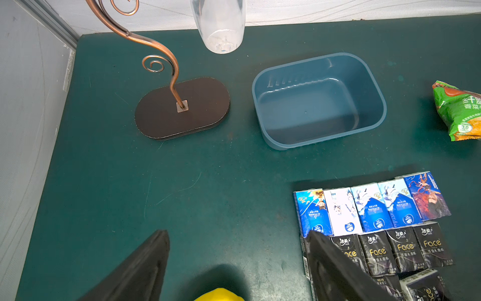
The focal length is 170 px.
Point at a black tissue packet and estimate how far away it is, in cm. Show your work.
Location: (401, 237)
Endpoints: (393, 253), (418, 245)
Size in the image = sqrt((418 - 393)**2 + (253 - 245)**2) = 26 px
Physical size ~ 4.7 cm
Distance = focal length * physical size / size in the image = 170 * 4.7 / 26 = 30.7 cm
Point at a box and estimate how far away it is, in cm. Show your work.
Location: (339, 200)
Endpoints: (329, 214), (356, 207)
Size in the image = sqrt((356 - 329)**2 + (214 - 207)**2) = 28 px
Physical size ~ 5.0 cm
Distance = focal length * physical size / size in the image = 170 * 5.0 / 28 = 30.4 cm
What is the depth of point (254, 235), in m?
0.321
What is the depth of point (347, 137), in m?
0.359
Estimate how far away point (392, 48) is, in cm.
41.7
